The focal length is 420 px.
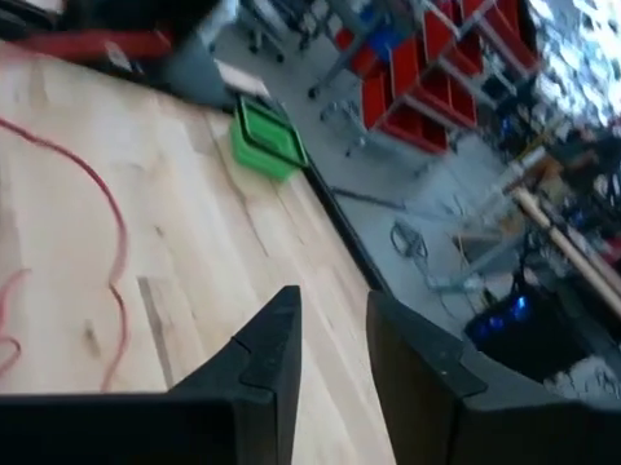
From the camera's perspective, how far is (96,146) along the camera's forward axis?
0.454 meters

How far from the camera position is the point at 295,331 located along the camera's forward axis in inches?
3.25

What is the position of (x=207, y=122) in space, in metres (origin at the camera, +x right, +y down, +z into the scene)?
(-0.160, -0.171, 0.644)

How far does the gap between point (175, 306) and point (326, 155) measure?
8.787 feet

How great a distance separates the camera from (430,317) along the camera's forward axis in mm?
2436

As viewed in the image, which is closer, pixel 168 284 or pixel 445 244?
pixel 168 284

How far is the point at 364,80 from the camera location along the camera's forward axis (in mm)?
3336

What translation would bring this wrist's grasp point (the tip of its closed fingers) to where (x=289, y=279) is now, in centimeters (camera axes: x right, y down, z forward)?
(-3.4, 4.0, 41.3)

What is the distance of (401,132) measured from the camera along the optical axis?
3.292 m

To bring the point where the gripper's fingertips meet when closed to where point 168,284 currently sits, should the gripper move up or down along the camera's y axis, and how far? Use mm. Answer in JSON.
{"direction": "down", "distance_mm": 31}

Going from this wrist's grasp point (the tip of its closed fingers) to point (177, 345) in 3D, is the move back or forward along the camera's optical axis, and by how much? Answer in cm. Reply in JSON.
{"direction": "forward", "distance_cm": 25.2}

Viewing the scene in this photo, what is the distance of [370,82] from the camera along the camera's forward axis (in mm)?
3279

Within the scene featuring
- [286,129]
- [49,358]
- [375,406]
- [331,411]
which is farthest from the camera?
[286,129]

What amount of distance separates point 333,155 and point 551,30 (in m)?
2.731

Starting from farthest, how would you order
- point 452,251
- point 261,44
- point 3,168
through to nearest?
1. point 261,44
2. point 452,251
3. point 3,168

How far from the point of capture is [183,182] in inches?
20.10

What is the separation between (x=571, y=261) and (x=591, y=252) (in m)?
0.333

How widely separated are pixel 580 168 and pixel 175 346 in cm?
413.7

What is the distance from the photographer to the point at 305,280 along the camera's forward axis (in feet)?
1.778

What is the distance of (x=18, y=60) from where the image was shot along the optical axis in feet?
1.517

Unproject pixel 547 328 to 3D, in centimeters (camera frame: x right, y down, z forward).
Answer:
(125.6, 51.1, 224.3)

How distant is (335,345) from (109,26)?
0.484 metres

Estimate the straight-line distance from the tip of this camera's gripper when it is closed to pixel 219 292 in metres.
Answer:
0.343

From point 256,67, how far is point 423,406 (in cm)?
342.6

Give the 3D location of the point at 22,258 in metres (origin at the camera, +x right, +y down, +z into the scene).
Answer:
(-0.228, 0.021, 0.321)

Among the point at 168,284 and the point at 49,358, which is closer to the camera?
the point at 49,358

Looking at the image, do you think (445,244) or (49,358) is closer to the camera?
(49,358)
